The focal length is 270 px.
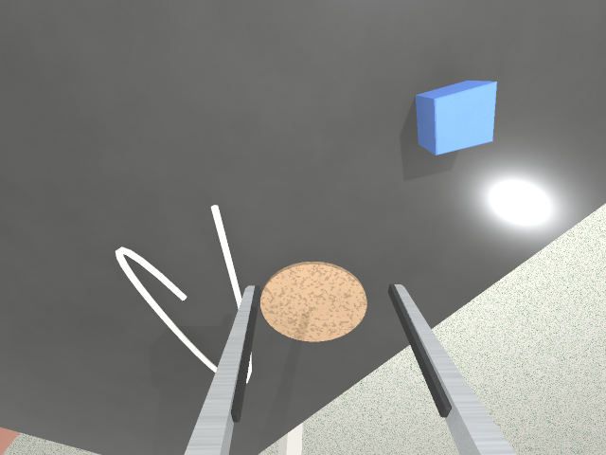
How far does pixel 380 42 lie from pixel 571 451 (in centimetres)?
290.0

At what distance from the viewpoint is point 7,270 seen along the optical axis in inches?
9.12

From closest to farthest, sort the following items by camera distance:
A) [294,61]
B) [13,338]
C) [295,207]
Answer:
[294,61]
[295,207]
[13,338]

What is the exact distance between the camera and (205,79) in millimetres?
155

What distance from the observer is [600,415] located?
1.570 m

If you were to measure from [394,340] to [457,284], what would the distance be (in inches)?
3.28

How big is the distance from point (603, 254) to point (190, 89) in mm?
1495

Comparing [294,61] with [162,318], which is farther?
[162,318]

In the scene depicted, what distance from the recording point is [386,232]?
0.202 meters

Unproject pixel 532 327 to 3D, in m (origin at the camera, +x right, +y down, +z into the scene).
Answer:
(1.049, 0.456, 1.224)

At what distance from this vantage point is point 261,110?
0.532 ft

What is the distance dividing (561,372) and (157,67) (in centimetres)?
205.0

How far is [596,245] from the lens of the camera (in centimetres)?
100.0

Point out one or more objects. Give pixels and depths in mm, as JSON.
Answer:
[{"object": "cube", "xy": [456, 116], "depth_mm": 134}, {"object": "coaster", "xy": [313, 301], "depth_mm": 234}]

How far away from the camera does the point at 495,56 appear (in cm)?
14.5

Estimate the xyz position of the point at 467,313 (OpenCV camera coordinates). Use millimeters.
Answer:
(731, 381, 1191)

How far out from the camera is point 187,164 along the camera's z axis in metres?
0.180

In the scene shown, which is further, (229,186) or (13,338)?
(13,338)
